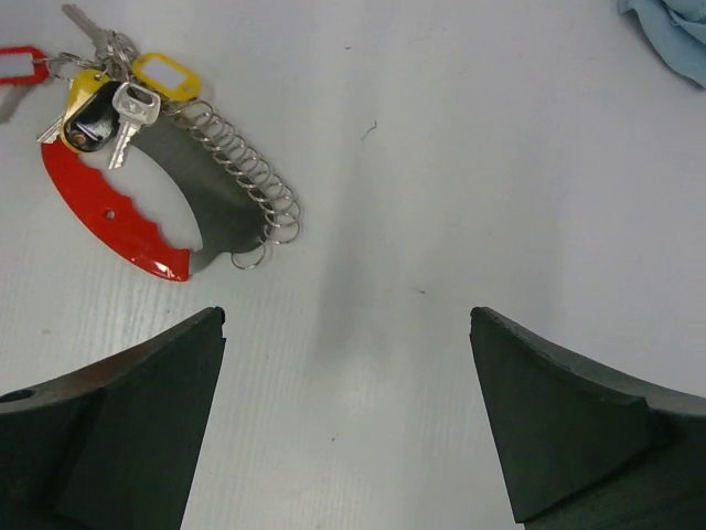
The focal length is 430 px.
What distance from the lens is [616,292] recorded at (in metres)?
0.302

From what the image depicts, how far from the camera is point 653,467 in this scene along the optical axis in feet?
0.198

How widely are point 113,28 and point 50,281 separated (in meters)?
0.160

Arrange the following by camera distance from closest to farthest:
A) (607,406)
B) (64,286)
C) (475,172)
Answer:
(607,406)
(64,286)
(475,172)

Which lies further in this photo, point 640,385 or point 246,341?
point 246,341

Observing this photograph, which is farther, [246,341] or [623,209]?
[623,209]

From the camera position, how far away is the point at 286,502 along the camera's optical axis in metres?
0.262

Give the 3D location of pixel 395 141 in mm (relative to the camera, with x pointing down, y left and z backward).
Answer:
(-83, -28, -286)

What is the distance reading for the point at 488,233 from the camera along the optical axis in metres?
0.291

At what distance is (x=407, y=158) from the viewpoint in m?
0.287

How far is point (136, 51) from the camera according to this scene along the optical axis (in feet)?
0.874

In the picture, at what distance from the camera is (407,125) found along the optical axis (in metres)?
0.288

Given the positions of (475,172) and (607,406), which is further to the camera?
(475,172)

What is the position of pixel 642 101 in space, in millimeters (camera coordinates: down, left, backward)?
(-122, -214, -315)

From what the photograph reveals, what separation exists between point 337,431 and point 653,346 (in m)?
0.231

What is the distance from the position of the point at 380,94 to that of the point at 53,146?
0.670 ft

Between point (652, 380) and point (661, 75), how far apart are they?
8.83 inches

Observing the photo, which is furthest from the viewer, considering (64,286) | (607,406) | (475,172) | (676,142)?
(676,142)

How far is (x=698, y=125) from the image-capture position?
32.0 centimetres

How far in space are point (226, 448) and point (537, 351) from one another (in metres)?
0.218

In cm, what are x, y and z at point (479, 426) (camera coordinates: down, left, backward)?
(10.5, -8.3, -28.2)

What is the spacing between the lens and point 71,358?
0.820 ft

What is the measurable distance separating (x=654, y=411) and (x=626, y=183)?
0.300m
